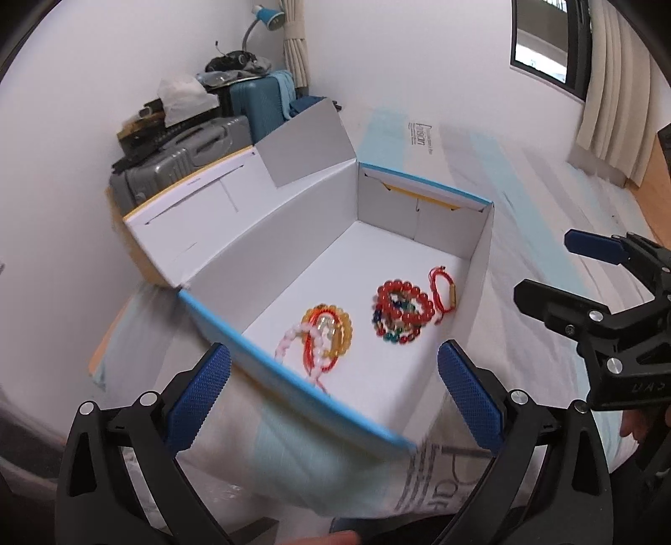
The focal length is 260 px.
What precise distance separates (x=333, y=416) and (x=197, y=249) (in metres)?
0.380

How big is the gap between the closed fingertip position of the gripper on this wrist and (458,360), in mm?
64

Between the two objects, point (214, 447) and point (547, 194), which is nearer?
point (214, 447)

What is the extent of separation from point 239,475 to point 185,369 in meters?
0.140

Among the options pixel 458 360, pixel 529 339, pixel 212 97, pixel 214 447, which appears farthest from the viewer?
pixel 212 97

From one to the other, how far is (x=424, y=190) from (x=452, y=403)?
0.981 ft

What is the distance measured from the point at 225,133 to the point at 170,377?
2.260ft

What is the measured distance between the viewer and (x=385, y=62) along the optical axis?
85.6cm

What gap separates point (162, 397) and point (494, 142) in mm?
1325

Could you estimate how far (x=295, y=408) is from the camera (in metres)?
0.225

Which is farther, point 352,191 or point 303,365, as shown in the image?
point 352,191

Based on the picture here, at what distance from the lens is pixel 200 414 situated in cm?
7.6

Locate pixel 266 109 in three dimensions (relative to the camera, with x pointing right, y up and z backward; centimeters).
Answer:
(-24.6, 61.4, -78.5)

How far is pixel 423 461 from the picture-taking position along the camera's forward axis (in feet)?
0.645

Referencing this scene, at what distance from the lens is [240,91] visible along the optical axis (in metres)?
0.675

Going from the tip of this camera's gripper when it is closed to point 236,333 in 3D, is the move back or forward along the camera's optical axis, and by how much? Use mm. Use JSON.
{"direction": "forward", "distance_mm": 44}

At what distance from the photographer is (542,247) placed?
44.5 centimetres

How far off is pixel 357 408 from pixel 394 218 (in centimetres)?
31.0

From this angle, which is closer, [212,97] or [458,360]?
[458,360]

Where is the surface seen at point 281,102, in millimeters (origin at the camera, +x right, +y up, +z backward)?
(-213, 707, -869)

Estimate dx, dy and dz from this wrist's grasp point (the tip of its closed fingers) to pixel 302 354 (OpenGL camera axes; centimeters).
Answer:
(-3.5, -5.4, -15.3)

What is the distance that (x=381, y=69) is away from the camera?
0.885m

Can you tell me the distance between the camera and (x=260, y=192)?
0.522 m

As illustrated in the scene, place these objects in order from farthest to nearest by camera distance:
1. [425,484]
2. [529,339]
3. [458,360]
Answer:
[529,339]
[425,484]
[458,360]

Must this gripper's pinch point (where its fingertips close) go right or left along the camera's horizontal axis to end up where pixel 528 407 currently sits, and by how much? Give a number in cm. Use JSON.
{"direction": "right", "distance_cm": 6.1}

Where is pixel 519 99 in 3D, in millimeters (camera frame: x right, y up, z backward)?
(900, 850, -773)

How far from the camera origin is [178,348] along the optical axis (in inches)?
10.85
